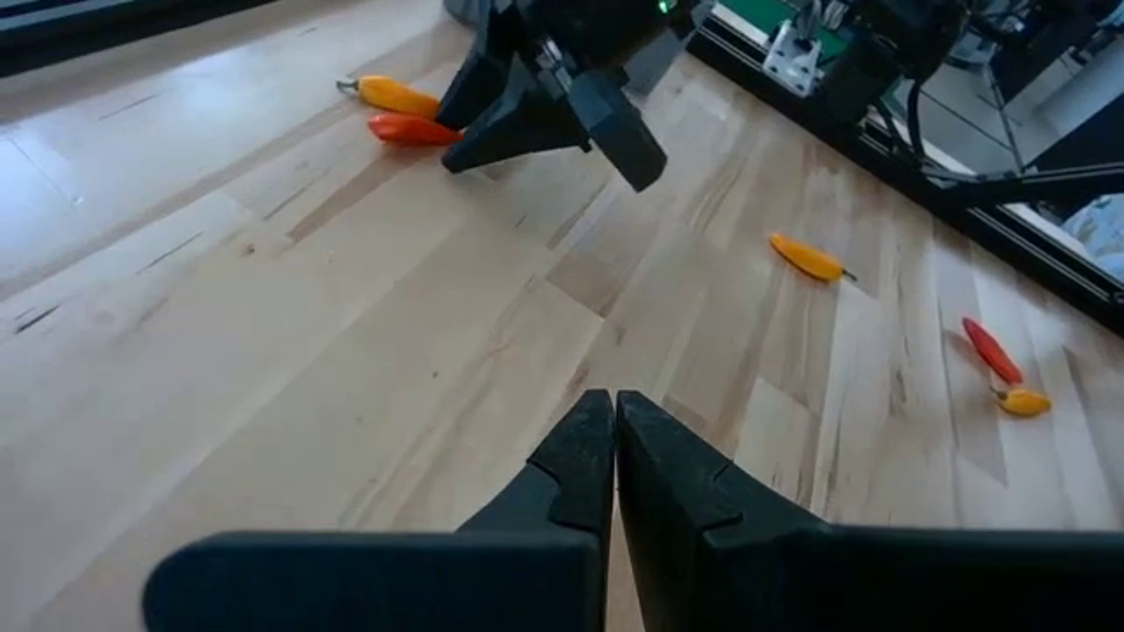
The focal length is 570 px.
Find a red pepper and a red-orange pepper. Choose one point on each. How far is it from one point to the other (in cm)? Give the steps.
Red pepper: pixel (986, 343), depth ≈ 41.8 cm
Red-orange pepper: pixel (408, 130), depth ≈ 30.9 cm
Difference in the image plane ≈ 41.5 cm
Depth difference = 41.8 − 30.9 = 10.9 cm
Straight-line distance = √(difference in the image plane² + depth difference²) = √(41.5² + 10.9²) = 42.9 cm
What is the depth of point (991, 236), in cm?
54.1
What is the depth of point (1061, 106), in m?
3.92
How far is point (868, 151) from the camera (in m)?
0.54
